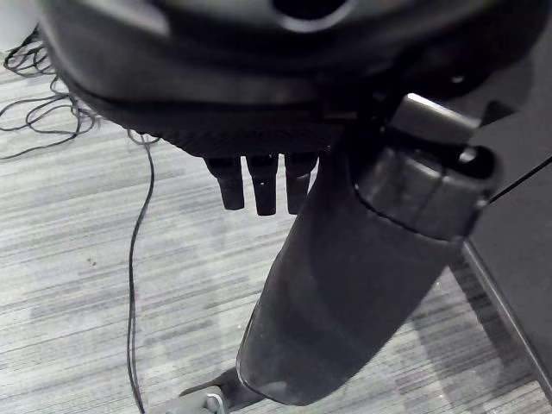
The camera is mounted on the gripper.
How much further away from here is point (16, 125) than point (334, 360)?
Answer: 69.2 cm
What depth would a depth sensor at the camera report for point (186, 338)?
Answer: 56.2 cm
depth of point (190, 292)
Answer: 60.1 cm
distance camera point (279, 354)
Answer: 10.8 cm
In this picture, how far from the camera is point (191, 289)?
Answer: 60.5 cm
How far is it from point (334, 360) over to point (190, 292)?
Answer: 57.2 cm
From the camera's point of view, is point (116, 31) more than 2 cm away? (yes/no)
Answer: yes
